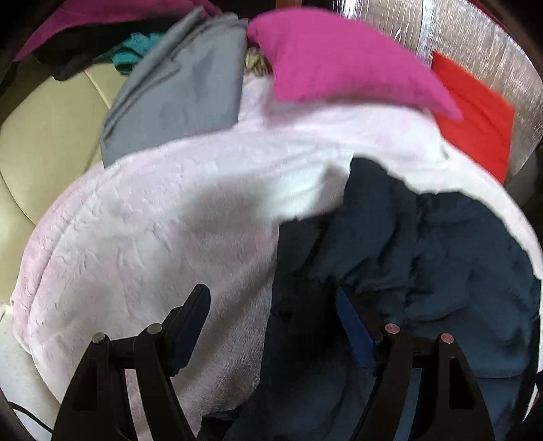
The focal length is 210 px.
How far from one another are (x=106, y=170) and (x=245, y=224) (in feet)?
0.895

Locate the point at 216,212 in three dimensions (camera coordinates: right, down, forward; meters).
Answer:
(-0.057, -0.021, 0.211)

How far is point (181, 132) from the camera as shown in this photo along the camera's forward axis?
0.937 feet

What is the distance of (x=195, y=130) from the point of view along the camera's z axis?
0.961ft

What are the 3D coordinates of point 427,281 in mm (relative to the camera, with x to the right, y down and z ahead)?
(118, 37, 122)

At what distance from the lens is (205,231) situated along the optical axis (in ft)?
0.648

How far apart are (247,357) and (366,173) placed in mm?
180

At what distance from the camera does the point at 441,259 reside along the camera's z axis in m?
0.128

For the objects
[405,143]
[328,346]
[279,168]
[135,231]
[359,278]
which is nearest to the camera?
[328,346]

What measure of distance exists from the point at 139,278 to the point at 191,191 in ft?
0.382

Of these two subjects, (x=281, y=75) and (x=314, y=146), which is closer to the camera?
(x=281, y=75)

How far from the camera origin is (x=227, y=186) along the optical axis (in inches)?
9.22

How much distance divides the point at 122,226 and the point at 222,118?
0.751 ft

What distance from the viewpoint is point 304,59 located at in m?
0.194

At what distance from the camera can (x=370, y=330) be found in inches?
2.76

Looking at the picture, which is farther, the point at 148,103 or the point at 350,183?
the point at 148,103

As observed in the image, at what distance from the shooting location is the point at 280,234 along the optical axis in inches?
6.74

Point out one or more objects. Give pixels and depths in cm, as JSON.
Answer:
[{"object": "navy jacket", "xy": [424, 258], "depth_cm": 13.2}, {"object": "pale blanket", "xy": [153, 217], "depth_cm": 21.1}]
